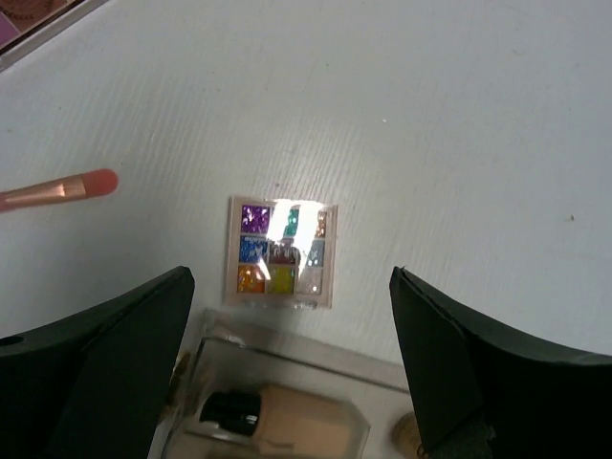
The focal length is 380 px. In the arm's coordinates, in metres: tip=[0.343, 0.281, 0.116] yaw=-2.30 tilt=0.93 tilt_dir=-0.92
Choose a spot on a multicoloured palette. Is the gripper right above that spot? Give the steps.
Multicoloured palette: pixel (281, 253)
Going straight down, the gripper lands at: (258, 262)
Offset right in the image ~ 0.015 m
Offset up in the image ~ 0.006 m
Image right, in the arm's axes = (cos(yaw), sin(yaw)) = (cos(-2.30), sin(-2.30)) = (-0.666, -0.746)
Image up, in the arm's axes = (-sin(yaw), cos(yaw)) = (0.746, -0.666)
Move = offset right * image right + offset up * image up = 0.015 * (-0.666, -0.746) + 0.006 * (0.746, -0.666) = (-0.006, -0.015) m
New position = tip + move = (0.343, 0.281) + (-0.006, -0.015) = (0.337, 0.266) m
Length of the move = sqrt((-0.006)**2 + (-0.015)**2) = 0.016 m
Lined up (within 0.02 m)? 0.016 < 0.02, so yes
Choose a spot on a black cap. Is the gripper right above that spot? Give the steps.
Black cap: pixel (232, 412)
Going straight down, the gripper lands at: (258, 262)
Offset right in the image ~ -0.018 m
Offset up in the image ~ -0.087 m
Image right, in the arm's axes = (cos(yaw), sin(yaw)) = (cos(-2.30), sin(-2.30)) = (-0.666, -0.746)
Image up, in the arm's axes = (-sin(yaw), cos(yaw)) = (0.746, -0.666)
Move = offset right * image right + offset up * image up = -0.018 * (-0.666, -0.746) + (-0.087) * (0.746, -0.666) = (-0.053, 0.071) m
New position = tip + move = (0.343, 0.281) + (-0.053, 0.071) = (0.290, 0.352) m
Length of the move = sqrt((-0.053)**2 + 0.071**2) = 0.089 m
Lined up (within 0.02 m)? 0.089 >= 0.02, so no
